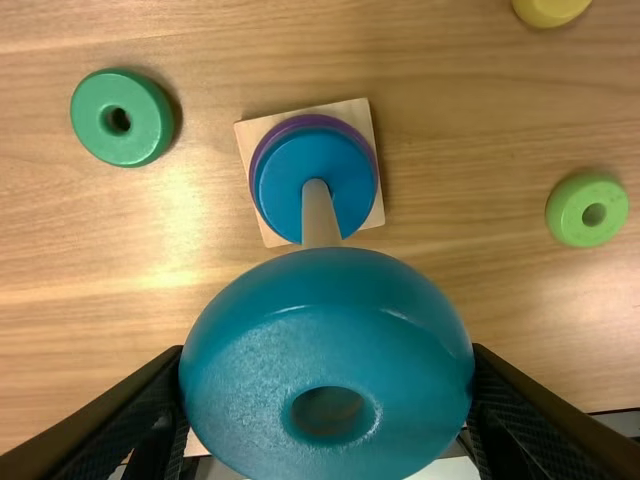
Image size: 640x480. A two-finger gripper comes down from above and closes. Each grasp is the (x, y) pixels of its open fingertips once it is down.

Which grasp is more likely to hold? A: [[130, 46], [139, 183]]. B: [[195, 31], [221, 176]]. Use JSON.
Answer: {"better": "A", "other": "misses"}

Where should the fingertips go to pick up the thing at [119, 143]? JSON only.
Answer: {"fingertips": [[107, 49], [148, 179]]}

